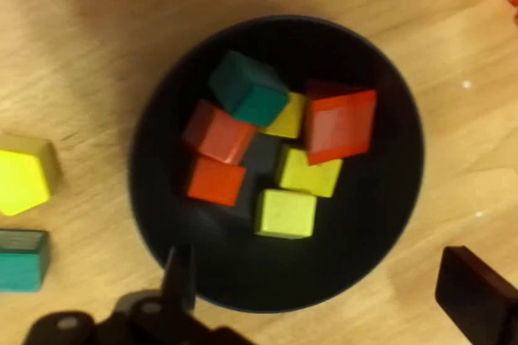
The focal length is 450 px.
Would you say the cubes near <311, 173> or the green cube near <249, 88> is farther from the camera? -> The cubes
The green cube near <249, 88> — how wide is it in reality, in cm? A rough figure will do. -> 4 cm
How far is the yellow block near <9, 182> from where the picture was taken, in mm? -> 249 mm
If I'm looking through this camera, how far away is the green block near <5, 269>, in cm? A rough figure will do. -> 27 cm
